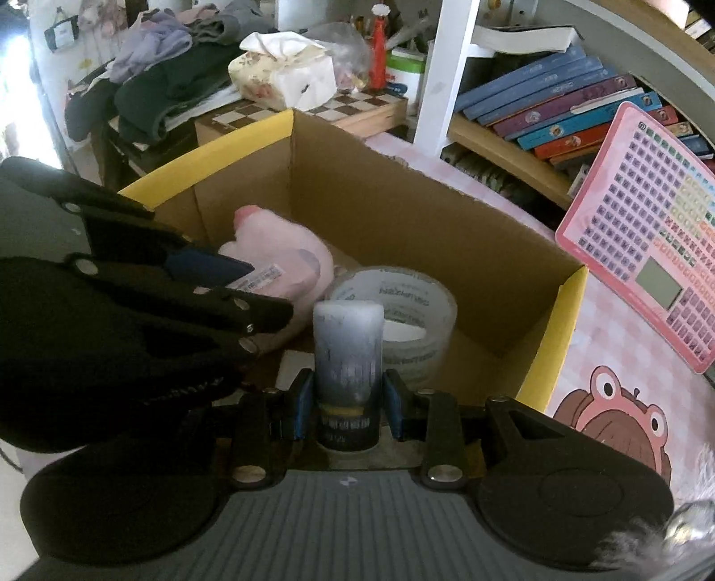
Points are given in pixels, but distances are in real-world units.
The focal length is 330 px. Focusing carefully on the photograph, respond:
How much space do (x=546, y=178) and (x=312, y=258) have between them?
14.36 inches

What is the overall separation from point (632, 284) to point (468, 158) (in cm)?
30.4

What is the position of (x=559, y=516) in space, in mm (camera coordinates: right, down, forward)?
(36, 37, 39)

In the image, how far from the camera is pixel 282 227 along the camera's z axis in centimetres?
20.0

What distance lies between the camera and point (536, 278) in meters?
0.178

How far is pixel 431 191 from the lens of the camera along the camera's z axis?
0.639ft

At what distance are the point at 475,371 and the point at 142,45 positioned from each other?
2.310 ft

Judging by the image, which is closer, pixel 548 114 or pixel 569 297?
pixel 569 297

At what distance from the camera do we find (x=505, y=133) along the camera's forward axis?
0.408 meters

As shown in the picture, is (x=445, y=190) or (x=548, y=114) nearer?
(x=445, y=190)

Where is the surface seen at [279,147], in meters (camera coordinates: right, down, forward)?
(-0.053, -0.118, 0.240)

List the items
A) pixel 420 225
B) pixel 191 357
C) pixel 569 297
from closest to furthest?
pixel 191 357, pixel 569 297, pixel 420 225

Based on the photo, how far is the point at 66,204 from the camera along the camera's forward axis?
0.290 feet

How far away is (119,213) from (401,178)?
16.4 centimetres

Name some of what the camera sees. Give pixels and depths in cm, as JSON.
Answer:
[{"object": "tape roll", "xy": [402, 313], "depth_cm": 22.9}]

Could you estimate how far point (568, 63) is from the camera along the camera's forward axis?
0.280m

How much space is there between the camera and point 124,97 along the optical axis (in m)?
0.386

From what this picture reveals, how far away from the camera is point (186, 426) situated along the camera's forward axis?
0.229 ft
